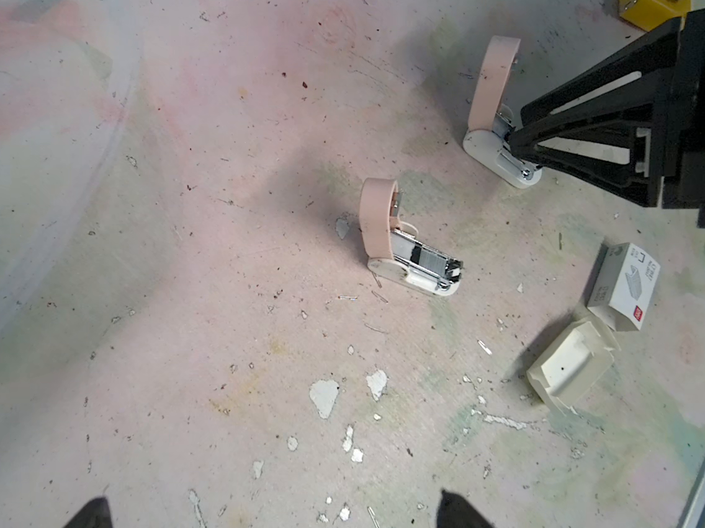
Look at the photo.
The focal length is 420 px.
Would you say pixel column 324, row 313 or pixel column 391, row 145 is farther from the camera?
A. pixel column 324, row 313
B. pixel column 391, row 145
Answer: B.
Depth-wise, which is further back, the sleeve at column 627, row 283 or pixel column 431, row 336?
A. pixel column 431, row 336
B. the sleeve at column 627, row 283
Answer: B.
Compare pixel column 59, row 12 with the white tray at column 566, row 376: which one is closer to the camera?
A. pixel column 59, row 12
B. the white tray at column 566, row 376
Answer: A.
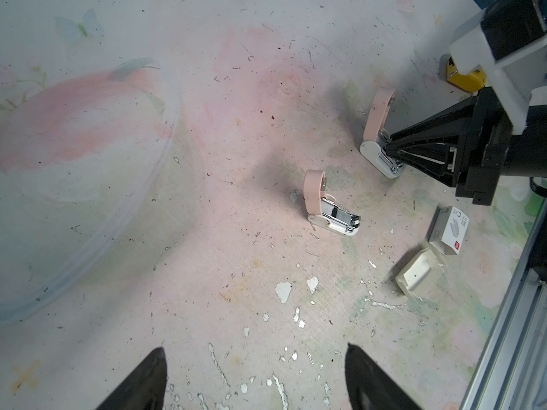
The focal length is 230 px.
Would you say pixel column 154, row 379 or the gripped stapler at column 375, row 120 is farther from the camera?
A. the gripped stapler at column 375, row 120
B. pixel column 154, row 379
Answer: A.
Depth-wise, which is further back, the small white cardboard tray at column 419, row 275 or pixel column 18, row 71?
A. pixel column 18, row 71
B. the small white cardboard tray at column 419, row 275
Answer: B.
Compare pixel column 160, row 30 with pixel column 169, row 226: which one is closer to the camera?
A. pixel column 160, row 30
B. pixel column 169, row 226
Answer: B.
